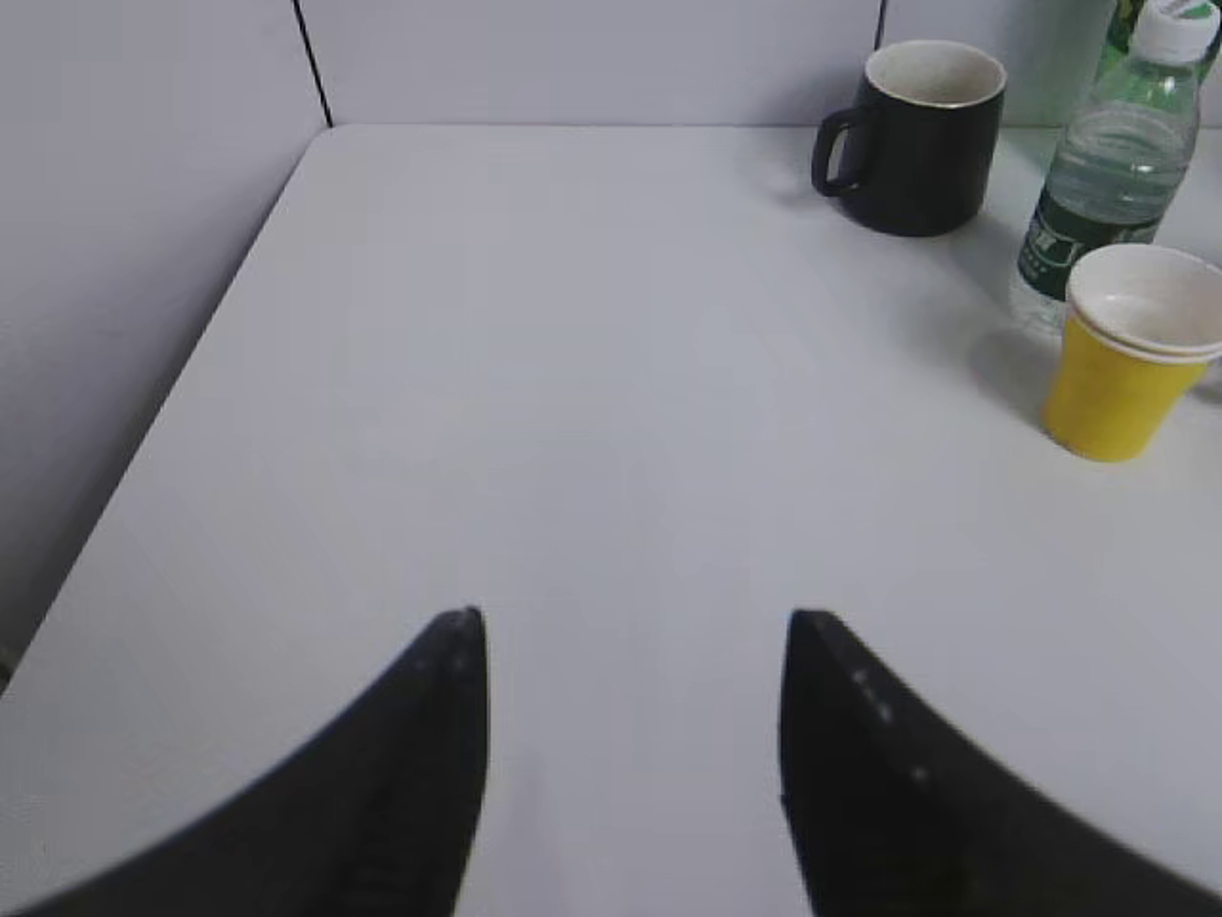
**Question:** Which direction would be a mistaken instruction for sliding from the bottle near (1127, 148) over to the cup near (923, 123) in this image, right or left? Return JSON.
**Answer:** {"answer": "right"}

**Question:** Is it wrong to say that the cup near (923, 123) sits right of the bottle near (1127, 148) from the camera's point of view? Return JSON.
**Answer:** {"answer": "yes"}

